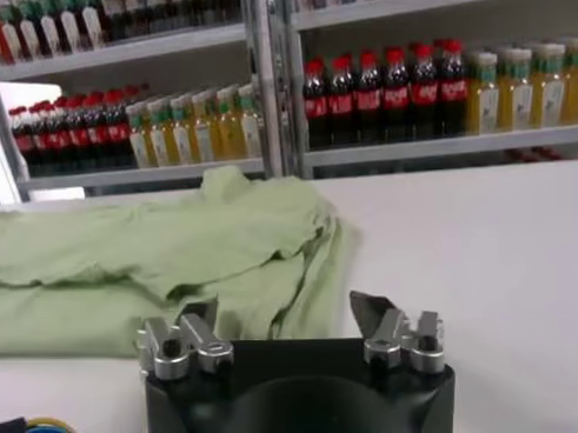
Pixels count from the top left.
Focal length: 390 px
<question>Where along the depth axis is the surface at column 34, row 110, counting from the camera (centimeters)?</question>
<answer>The depth is 123.8 centimeters.</answer>
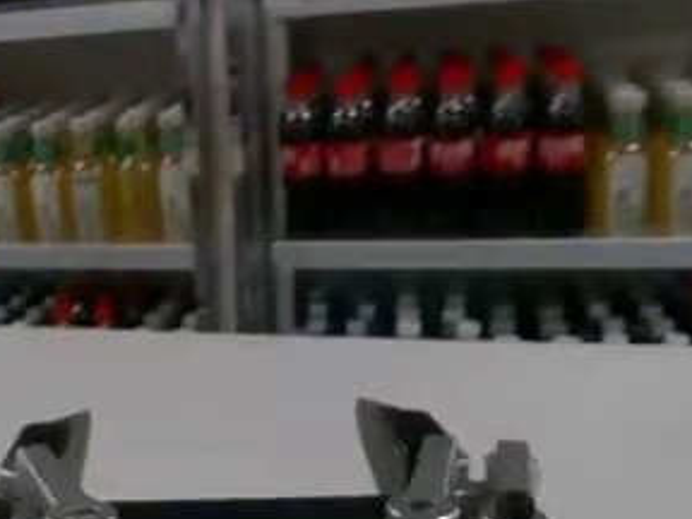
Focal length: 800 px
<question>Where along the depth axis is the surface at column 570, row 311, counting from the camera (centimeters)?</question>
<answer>The depth is 129.6 centimeters.</answer>
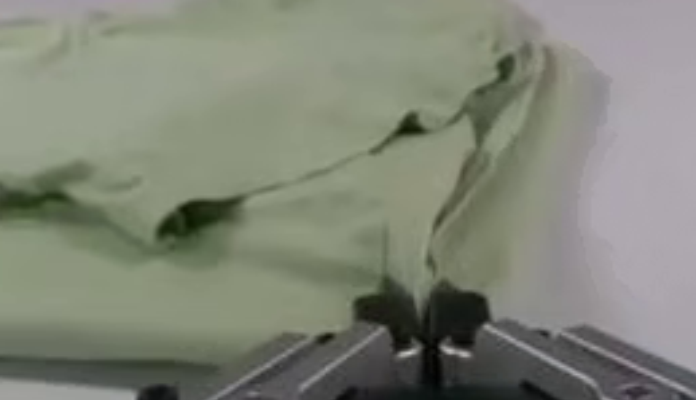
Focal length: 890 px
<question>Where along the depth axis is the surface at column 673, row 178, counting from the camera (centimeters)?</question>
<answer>The depth is 30.7 centimeters.</answer>
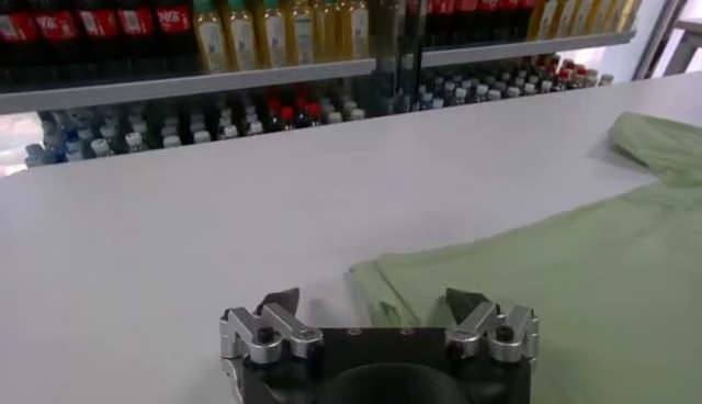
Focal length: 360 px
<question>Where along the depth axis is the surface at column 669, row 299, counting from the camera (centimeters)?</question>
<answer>The depth is 24.0 centimeters.</answer>
